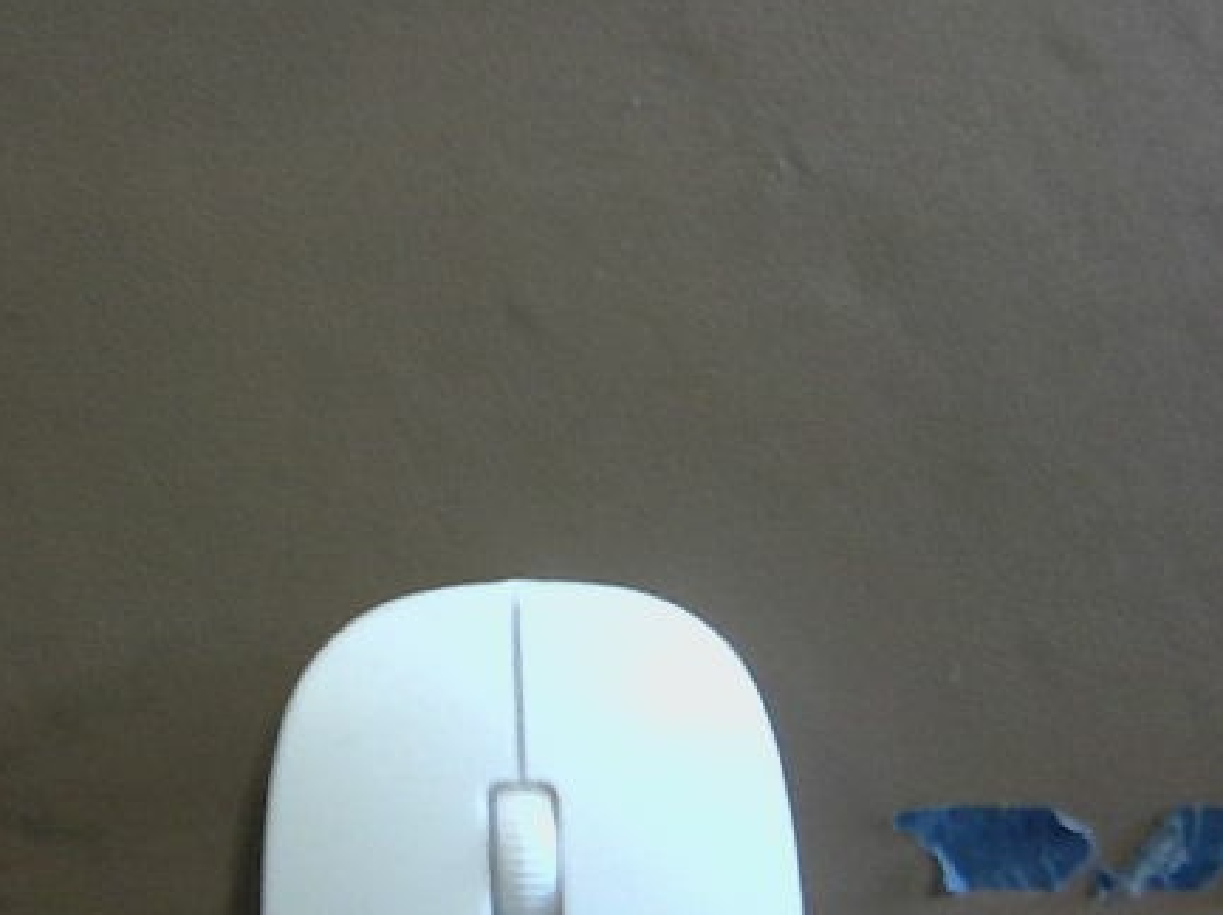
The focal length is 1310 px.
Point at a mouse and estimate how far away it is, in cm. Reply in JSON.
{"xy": [532, 913], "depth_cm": 13.6}
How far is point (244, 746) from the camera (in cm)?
15.8
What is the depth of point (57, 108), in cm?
15.7
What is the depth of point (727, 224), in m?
0.151
